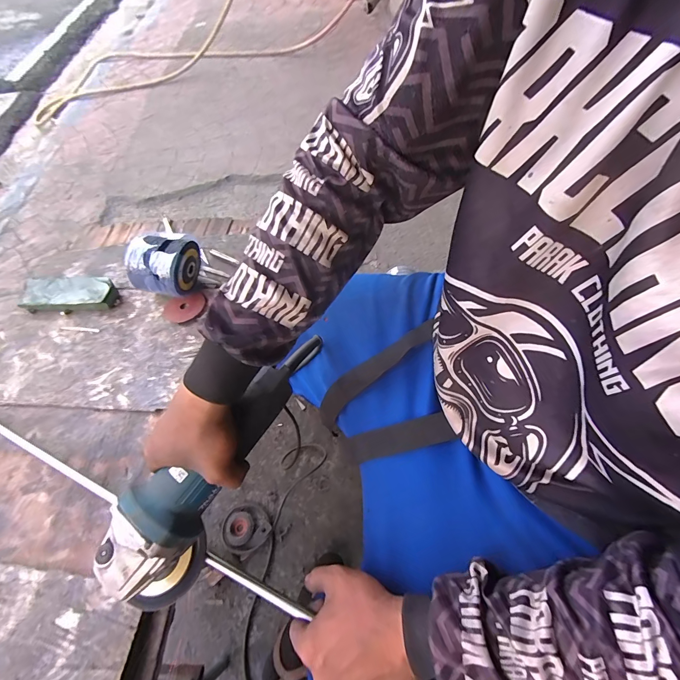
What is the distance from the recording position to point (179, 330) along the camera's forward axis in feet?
1.894

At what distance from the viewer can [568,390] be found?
0.244m

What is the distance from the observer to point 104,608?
0.360m

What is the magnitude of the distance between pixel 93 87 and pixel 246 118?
100.3 centimetres

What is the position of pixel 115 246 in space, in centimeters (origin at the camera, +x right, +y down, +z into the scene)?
(-46.8, -19.6, 70.2)

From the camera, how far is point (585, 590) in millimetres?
240

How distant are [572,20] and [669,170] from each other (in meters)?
0.083

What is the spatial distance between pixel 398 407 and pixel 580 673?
0.232 metres

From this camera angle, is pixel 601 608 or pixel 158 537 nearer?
pixel 601 608

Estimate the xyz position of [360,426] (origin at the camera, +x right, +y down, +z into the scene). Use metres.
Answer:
(0.024, 0.102, 0.396)

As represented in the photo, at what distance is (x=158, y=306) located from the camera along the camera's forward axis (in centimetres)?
60.4

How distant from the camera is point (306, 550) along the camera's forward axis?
2.388 feet

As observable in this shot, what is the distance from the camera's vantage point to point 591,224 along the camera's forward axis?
190 mm

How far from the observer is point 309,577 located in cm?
33.3

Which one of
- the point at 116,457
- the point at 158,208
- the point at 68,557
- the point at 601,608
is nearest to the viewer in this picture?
the point at 601,608

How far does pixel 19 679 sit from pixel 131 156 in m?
1.732

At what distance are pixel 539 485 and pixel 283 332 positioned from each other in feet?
0.875

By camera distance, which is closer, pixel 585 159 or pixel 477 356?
pixel 585 159

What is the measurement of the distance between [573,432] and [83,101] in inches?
99.08

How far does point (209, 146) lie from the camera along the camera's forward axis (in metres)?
1.514

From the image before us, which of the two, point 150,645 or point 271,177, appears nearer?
point 150,645

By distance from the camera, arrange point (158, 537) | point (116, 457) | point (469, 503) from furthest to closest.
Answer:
point (116, 457) → point (469, 503) → point (158, 537)

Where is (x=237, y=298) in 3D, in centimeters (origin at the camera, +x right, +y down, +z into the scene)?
(-8.4, -3.4, 27.6)
